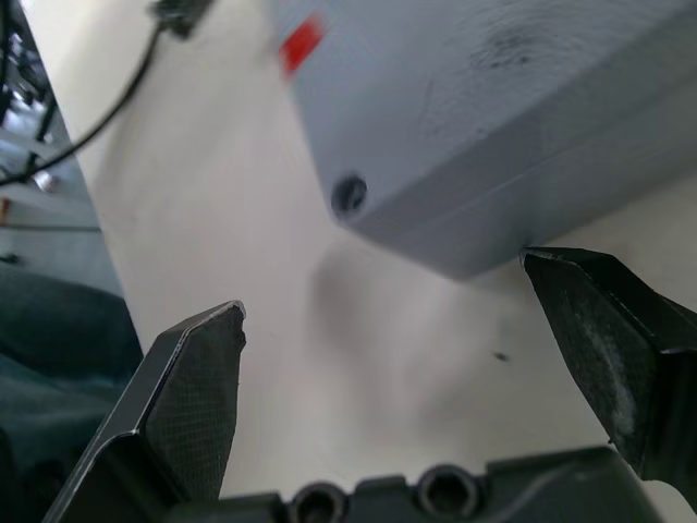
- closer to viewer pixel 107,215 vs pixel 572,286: pixel 572,286
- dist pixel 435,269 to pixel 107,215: 175 millimetres
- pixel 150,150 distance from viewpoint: 200 millimetres
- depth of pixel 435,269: 98 millimetres
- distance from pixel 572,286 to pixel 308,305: 75 millimetres
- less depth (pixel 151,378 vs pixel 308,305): pixel 151,378
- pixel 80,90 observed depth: 256 millimetres
